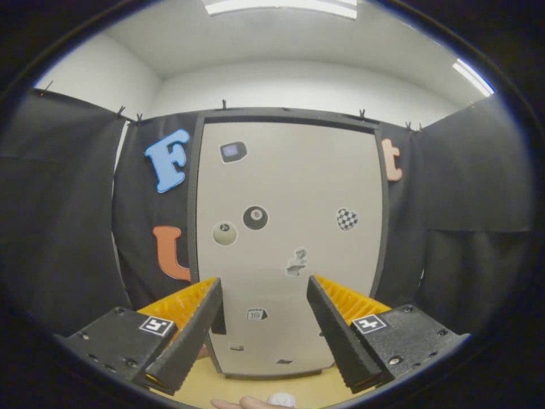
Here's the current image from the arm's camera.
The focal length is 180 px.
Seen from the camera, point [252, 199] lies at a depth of 12 inches.
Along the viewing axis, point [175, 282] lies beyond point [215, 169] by 16 inches.
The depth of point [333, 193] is 12 inches.
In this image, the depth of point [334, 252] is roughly 12 inches.
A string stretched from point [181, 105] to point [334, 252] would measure 54 inches.
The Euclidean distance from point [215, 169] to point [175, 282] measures 29 inches.
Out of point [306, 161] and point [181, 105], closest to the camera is point [306, 161].
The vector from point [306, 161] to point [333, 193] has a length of 3 inches.
